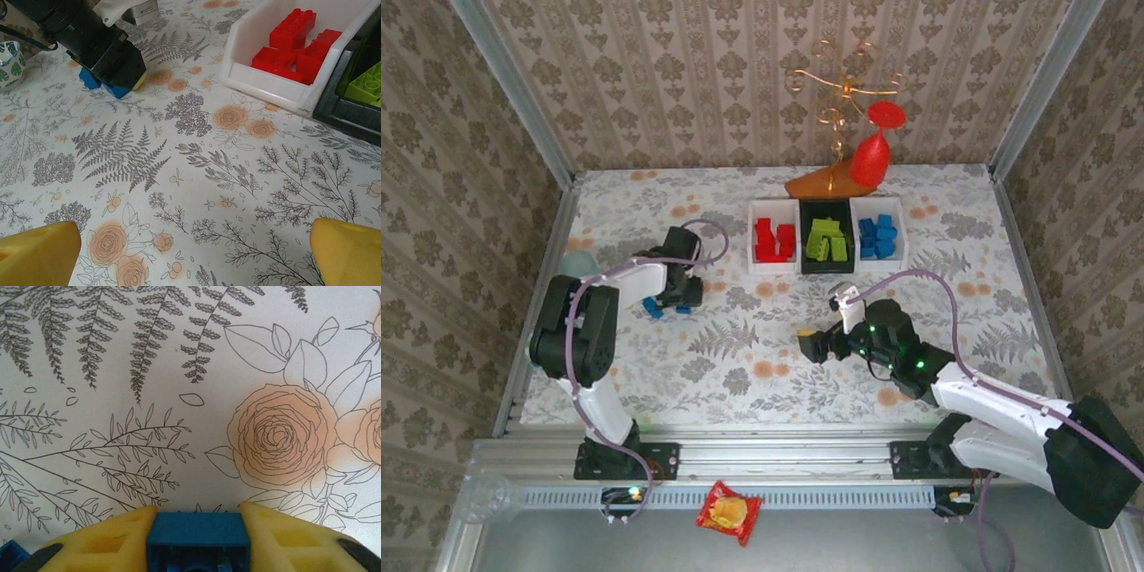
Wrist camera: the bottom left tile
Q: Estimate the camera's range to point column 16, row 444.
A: 3.8 in
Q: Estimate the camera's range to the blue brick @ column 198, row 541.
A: 2.9 in
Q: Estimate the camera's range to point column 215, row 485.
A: 3.6 in
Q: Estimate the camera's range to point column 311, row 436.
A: 3.4 in
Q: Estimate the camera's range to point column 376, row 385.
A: 3.3 in
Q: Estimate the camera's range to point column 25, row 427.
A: 3.7 in
